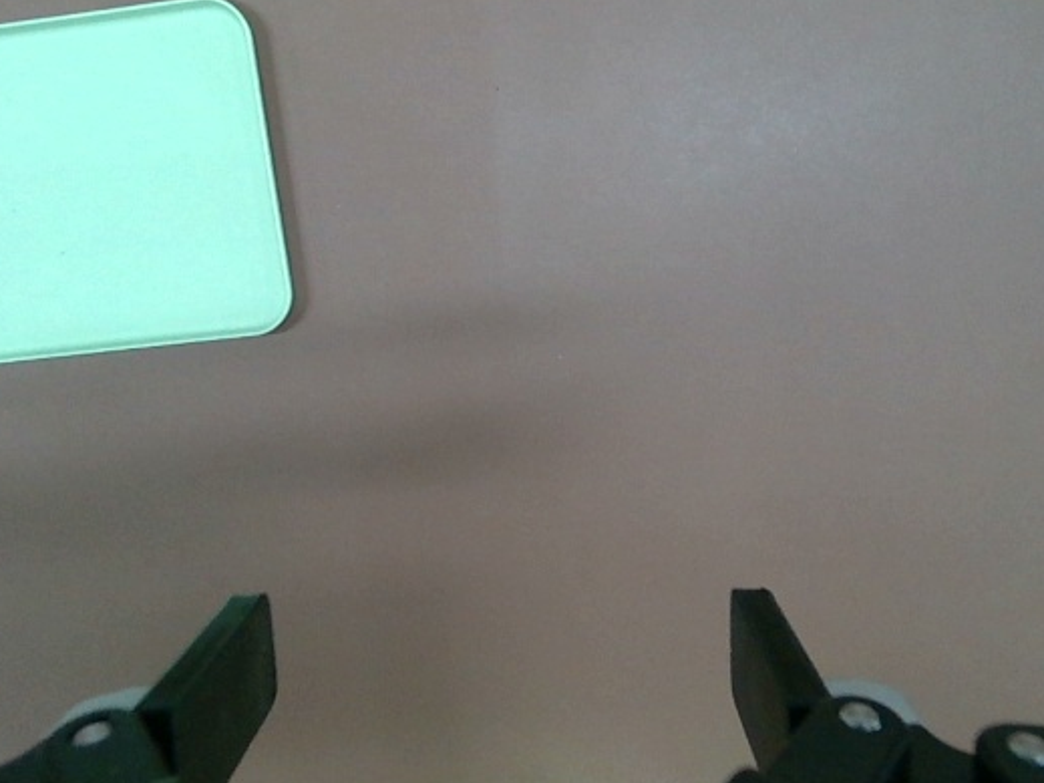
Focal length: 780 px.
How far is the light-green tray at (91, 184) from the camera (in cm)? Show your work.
Actual size ≈ 26.8 cm
Edge pixels: (65, 17), (101, 352)
Size in pixels = √((101 − 65)² + (352 − 17)²) = 337 px
Distance = focal length × actual size ÷ size in pixels = 780 × 26.8 ÷ 337 = 62.0 cm
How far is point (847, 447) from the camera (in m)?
0.625
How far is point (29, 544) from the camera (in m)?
0.682
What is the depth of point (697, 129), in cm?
59.3
